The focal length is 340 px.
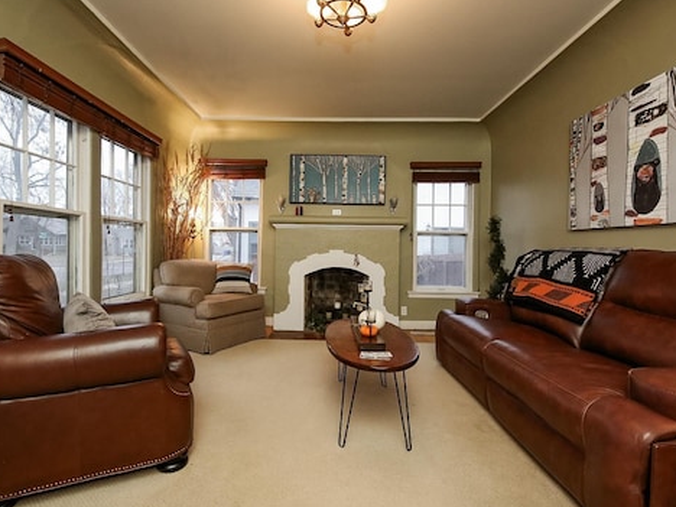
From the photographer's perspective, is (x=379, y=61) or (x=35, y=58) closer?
(x=35, y=58)

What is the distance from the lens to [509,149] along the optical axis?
417 centimetres

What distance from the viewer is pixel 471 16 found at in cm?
252

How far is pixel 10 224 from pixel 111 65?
5.14ft

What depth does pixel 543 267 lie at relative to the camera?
279 centimetres

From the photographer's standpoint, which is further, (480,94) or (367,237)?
(367,237)

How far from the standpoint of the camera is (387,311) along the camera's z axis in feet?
15.0

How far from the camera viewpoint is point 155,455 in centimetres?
154

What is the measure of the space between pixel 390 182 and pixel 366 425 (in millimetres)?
3342

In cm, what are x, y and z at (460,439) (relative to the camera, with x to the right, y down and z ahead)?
(68, 104, 196)

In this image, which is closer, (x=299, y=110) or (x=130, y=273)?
(x=130, y=273)

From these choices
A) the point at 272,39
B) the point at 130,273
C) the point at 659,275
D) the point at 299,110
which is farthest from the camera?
the point at 299,110

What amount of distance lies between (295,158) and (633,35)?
344cm

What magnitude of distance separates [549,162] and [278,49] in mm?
2742

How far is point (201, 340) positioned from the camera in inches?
129

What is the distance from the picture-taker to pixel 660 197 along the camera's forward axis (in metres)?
2.22

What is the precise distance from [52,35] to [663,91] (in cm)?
395

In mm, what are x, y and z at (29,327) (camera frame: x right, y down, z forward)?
(-1380, 328, 1483)

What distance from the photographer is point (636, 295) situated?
6.59ft

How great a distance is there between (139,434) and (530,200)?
12.9ft

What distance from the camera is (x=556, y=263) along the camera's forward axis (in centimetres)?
269

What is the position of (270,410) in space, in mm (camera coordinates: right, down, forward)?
(-445, 1023, 2224)

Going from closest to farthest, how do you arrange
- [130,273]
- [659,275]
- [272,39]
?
[659,275] < [272,39] < [130,273]
